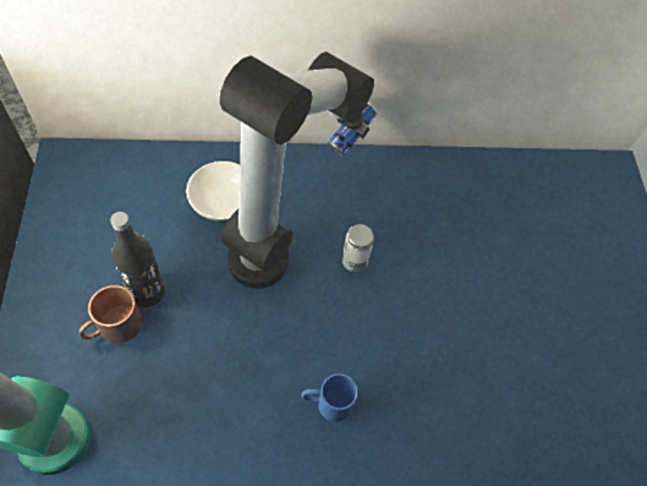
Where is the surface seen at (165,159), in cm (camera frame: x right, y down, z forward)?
(-38.9, -20.6, 163.5)

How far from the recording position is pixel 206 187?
1.590 m

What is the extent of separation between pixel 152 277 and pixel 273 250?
251 mm

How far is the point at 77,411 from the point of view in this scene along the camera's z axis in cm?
128.6

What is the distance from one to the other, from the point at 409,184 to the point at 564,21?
516 mm

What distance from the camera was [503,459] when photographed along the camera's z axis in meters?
1.321

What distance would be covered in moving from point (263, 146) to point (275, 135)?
7.3 centimetres

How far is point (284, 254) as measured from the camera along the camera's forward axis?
1445 mm

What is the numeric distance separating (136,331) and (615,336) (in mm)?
1062

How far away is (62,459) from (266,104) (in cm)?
76.3

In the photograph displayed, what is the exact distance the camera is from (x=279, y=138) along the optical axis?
1.071 m

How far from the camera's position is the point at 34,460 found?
123.7 centimetres

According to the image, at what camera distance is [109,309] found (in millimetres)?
1425

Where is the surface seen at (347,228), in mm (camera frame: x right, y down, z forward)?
(59, -35, 1570)

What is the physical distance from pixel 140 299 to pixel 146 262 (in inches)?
5.68

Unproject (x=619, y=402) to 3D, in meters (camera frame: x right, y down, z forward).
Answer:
(0.640, 0.344, 1.396)

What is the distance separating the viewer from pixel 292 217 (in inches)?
62.05

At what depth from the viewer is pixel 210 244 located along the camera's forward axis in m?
1.526
